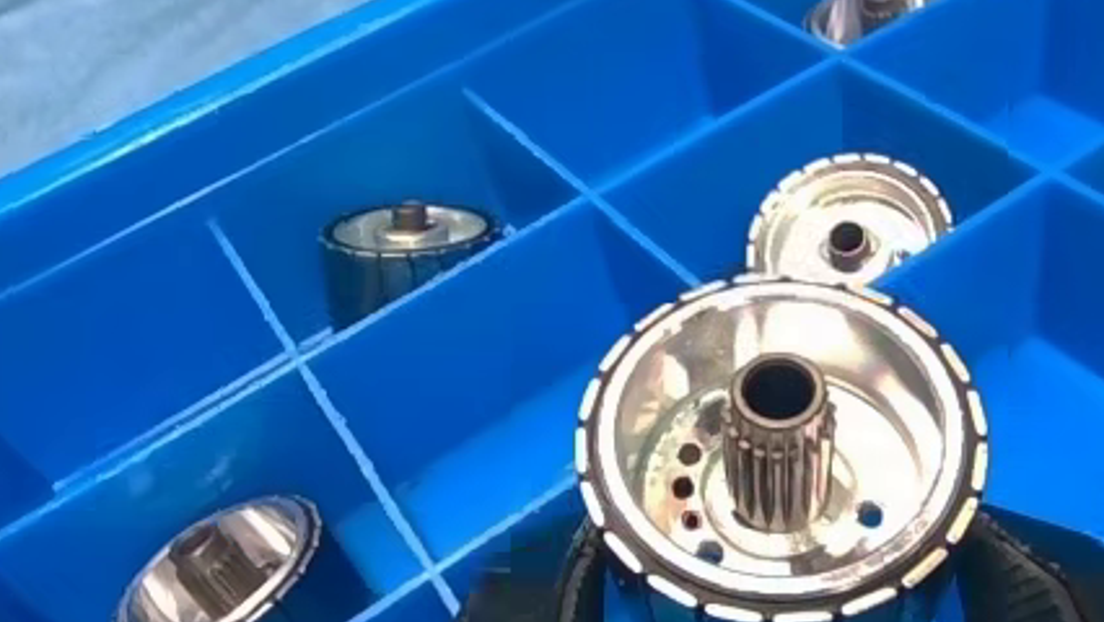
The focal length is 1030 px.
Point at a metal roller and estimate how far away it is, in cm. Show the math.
Position in the image: (778, 488)
Edge pixels: (575, 458), (973, 515)
Apparent size = √((973 − 575)² + (515 − 458)²) = 402 px
Physical size ≈ 3.5 cm
Distance from the camera = focal length × physical size ÷ apparent size = 1030 × 3.5 ÷ 402 = 9.0 cm
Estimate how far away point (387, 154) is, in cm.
19.9
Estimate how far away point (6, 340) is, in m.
0.177
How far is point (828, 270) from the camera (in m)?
0.177
